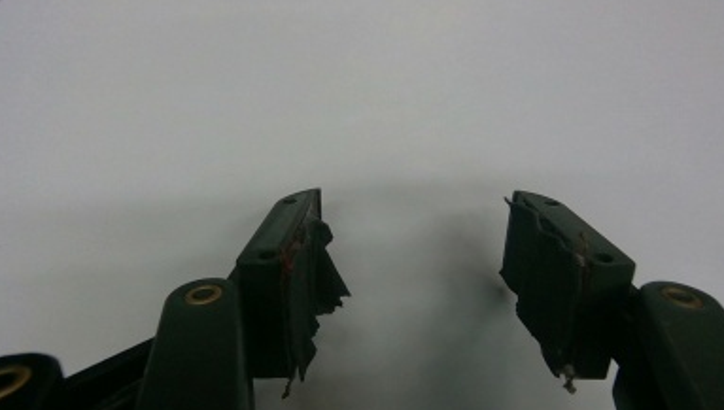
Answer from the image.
Input: Of the two, pixel (577,318) and pixel (464,123), which is closest to the camera? Answer in a sentence.
Output: That's pixel (577,318).
Input: What distance separates pixel (142,133) from pixel (577,318)? Answer in a sentence.
Output: They're about 6.2 inches apart.
Input: What's the spatial distance between pixel (651,393) and pixel (673,121)? Tell me briefly.
Output: Around 5.7 inches.
Input: Along the viewing direction, how far away is pixel (673,121)? Answer in a sentence.
Output: The depth is 6.5 inches.
